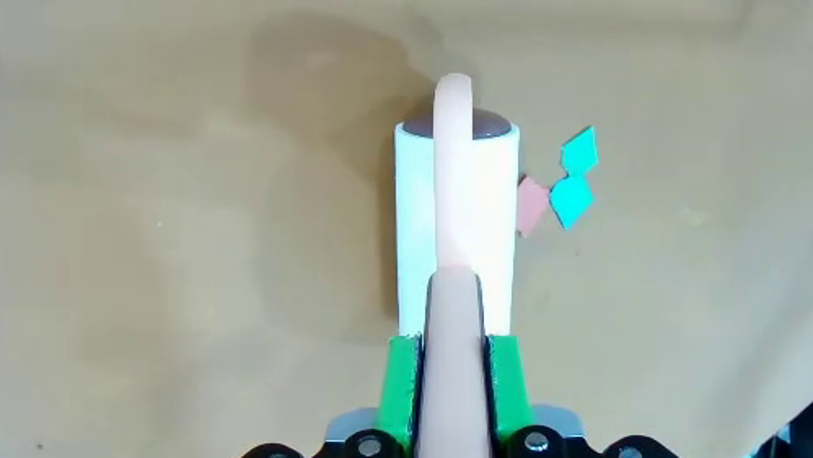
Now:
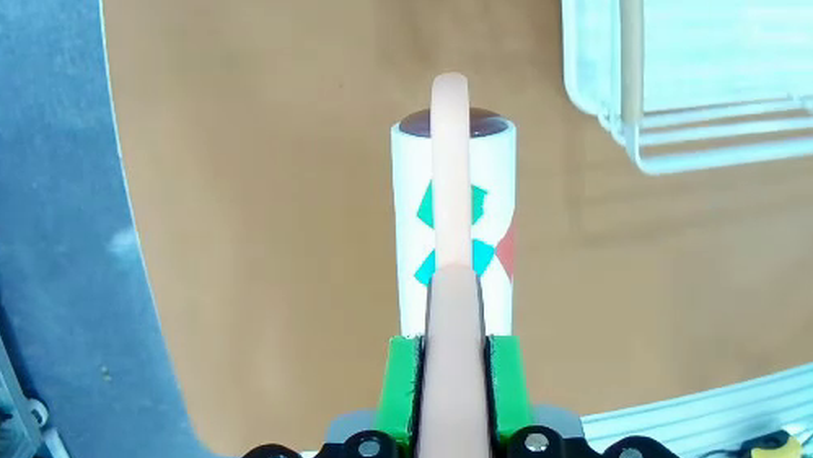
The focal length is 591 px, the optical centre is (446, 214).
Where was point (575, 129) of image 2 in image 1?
hidden
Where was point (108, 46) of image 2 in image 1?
out of view
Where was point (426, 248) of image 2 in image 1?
moved
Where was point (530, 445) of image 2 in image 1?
on the gripper
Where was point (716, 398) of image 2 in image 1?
out of view
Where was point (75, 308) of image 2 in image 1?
out of view
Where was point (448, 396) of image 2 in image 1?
moved
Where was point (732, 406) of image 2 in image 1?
out of view
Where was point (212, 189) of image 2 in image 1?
out of view
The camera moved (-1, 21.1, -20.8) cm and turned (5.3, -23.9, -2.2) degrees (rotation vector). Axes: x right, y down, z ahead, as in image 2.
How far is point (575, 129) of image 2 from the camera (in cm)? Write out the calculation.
Same point in image 1: hidden, so can't triangulate
Estimated depth: about 47.8 cm
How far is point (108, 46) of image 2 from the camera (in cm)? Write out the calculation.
Same point in image 1: out of view, so can't triangulate
Estimated depth: about 41.2 cm
